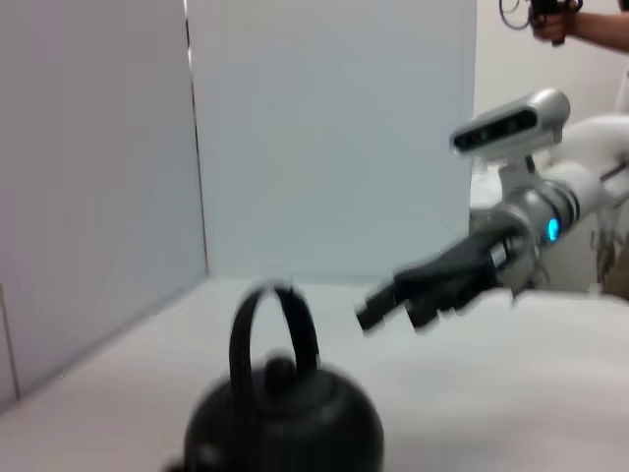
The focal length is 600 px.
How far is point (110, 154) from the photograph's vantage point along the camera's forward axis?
2.278 feet

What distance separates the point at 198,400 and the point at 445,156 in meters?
0.461

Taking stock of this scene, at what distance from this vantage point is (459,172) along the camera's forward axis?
80.8 centimetres

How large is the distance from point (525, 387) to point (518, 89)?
166.5cm

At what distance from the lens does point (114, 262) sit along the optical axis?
2.327ft

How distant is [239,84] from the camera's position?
855 millimetres

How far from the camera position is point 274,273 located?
35.99 inches

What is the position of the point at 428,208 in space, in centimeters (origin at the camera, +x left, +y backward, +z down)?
(-16.7, -83.1, -4.1)

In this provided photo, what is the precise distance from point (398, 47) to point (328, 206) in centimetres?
23.4

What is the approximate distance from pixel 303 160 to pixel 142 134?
0.745 feet

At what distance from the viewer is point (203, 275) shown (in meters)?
0.927

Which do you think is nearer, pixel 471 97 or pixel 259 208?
pixel 471 97

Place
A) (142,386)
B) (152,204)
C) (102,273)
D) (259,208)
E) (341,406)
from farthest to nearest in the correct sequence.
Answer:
(259,208) → (152,204) → (102,273) → (142,386) → (341,406)

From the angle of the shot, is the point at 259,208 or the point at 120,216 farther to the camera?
the point at 259,208

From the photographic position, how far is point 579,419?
1.641 feet

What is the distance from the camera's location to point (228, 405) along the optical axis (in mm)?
375

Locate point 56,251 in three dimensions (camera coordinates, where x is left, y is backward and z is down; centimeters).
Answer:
(25.7, -61.7, 1.3)

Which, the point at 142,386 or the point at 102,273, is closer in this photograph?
the point at 142,386

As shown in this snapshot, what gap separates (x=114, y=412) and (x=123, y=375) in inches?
2.95

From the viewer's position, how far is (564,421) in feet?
1.633

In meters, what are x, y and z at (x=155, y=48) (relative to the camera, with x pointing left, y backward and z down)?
(0.196, -0.778, -0.245)

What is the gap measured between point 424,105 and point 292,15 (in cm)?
21.6

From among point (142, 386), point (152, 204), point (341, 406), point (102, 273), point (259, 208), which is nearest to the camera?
point (341, 406)
